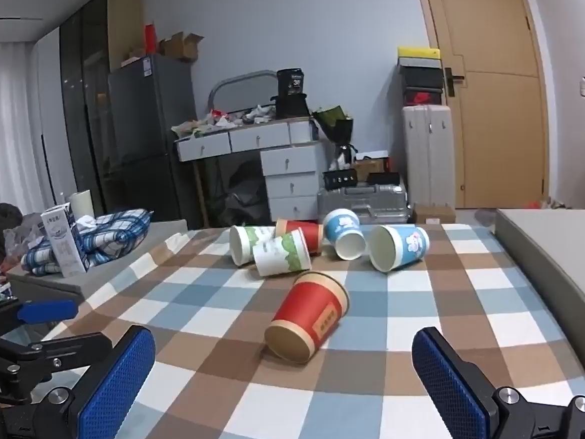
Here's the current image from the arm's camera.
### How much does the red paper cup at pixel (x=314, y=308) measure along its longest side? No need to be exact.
approx. 10 cm

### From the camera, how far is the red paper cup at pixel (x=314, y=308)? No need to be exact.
approx. 30 cm

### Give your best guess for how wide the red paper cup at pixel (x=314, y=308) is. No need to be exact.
approx. 6 cm

